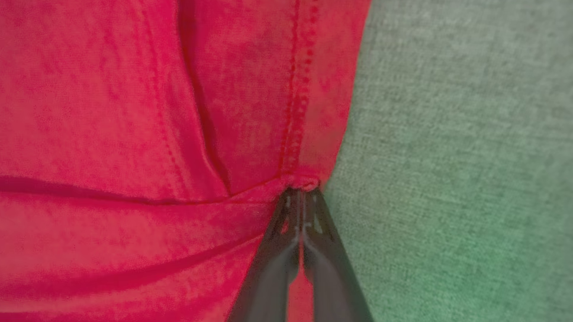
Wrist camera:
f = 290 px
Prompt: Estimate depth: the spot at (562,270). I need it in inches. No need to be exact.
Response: 3 in

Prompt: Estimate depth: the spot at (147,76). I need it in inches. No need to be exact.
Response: 3 in

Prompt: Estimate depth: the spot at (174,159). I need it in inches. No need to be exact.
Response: 4 in

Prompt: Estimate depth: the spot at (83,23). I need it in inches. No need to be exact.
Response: 3 in

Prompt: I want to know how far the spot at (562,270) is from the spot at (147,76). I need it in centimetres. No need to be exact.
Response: 12 cm

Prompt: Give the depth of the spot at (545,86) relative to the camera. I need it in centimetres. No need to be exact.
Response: 6 cm

